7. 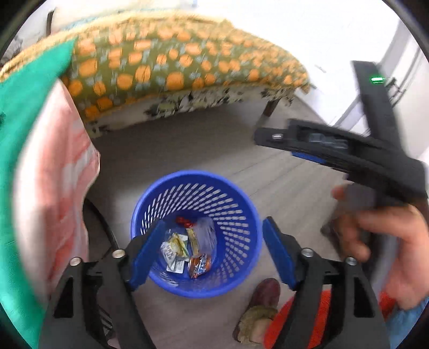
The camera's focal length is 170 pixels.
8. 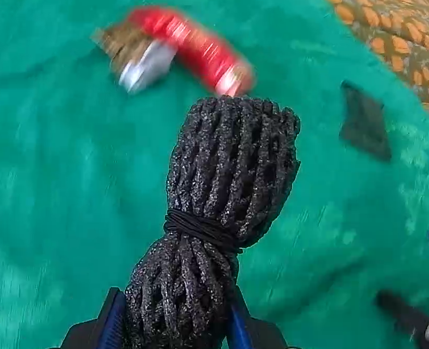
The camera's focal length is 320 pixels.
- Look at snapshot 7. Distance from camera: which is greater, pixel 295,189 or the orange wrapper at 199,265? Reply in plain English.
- Between pixel 295,189 and the orange wrapper at 199,265, the object deeper in the scene is pixel 295,189.
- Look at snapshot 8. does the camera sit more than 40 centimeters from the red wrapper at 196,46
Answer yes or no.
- No
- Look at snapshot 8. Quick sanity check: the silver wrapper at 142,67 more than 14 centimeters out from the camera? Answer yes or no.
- Yes
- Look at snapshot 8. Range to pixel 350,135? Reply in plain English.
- From the lens, pixel 350,135 is about 26.6 centimeters away.
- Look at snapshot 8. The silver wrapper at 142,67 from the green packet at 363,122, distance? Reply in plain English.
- The 3D distance between the silver wrapper at 142,67 and the green packet at 363,122 comes to 19.6 centimeters.
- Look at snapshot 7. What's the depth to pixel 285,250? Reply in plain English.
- Looking through the camera, pixel 285,250 is about 7.5 centimeters away.
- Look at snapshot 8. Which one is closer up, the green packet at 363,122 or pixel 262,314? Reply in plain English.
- Of the green packet at 363,122 and pixel 262,314, the one in front from the camera's view is pixel 262,314.
